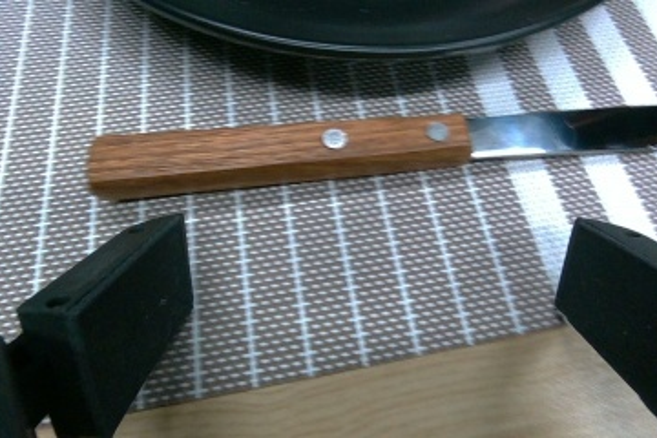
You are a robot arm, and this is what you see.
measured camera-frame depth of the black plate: 107 mm.
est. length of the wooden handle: 98 mm.
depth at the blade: 115 mm.
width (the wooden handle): 15 mm.
